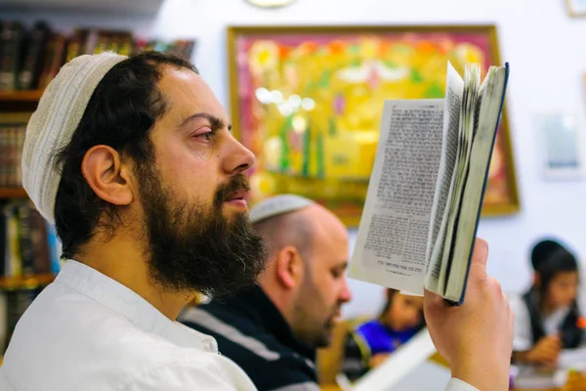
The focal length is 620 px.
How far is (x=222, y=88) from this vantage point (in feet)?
10.8

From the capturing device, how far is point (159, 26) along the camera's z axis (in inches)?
129

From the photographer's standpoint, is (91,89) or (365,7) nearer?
(91,89)

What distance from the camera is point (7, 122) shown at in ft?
8.72

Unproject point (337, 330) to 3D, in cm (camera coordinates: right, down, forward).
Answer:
(21, 64, 296)

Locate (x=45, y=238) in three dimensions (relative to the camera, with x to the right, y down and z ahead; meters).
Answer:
(-1.03, 0.18, 2.61)

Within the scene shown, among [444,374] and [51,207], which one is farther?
[444,374]

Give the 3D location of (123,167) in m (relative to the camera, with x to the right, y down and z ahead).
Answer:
(-0.26, -0.04, 0.98)

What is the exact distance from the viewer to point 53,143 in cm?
101

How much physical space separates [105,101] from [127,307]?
35 centimetres

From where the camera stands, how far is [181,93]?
1.03 metres

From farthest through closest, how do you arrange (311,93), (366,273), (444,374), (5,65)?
(311,93) → (5,65) → (444,374) → (366,273)

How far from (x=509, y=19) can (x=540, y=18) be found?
0.20 meters

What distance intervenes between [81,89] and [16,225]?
1.81 meters

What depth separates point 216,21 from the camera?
3.35 meters

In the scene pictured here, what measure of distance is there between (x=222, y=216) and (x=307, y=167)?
7.39 ft

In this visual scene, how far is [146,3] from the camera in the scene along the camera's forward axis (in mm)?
3119

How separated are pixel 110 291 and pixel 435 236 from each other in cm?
45

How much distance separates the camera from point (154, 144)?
0.98 m

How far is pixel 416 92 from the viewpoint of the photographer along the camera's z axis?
11.1 ft

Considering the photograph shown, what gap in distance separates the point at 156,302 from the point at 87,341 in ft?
0.64

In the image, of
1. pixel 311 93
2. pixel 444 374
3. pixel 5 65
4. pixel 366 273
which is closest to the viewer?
pixel 366 273

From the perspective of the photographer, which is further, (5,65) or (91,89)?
(5,65)
